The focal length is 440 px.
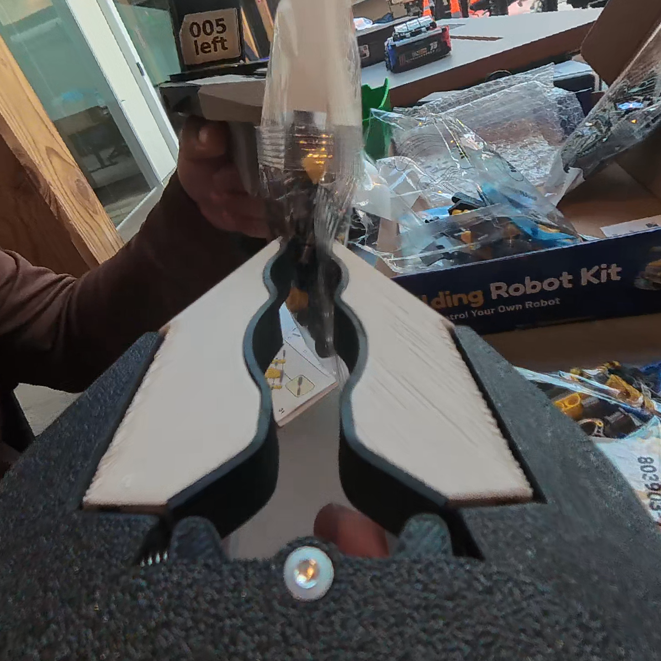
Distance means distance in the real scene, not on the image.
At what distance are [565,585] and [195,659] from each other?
0.044m

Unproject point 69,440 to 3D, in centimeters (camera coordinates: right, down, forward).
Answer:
(-4.3, 1.7, 7.2)

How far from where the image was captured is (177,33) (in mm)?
262

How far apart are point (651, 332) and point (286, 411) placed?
0.232 metres

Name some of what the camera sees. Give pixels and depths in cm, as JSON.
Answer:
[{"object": "parts bag", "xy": [654, 442], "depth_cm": 19.0}]

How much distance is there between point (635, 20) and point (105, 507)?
1.952 ft

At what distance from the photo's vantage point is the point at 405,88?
0.739 metres

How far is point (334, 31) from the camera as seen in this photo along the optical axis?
11.8 centimetres

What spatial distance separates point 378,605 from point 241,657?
1.5cm

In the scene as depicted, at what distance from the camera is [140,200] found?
4.245 metres

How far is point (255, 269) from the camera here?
116 mm

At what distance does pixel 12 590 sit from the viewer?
5.5 cm

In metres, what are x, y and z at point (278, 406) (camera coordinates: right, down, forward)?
(-0.039, 0.050, 0.321)

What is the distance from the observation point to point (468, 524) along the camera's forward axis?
0.065 meters

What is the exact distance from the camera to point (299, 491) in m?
0.263
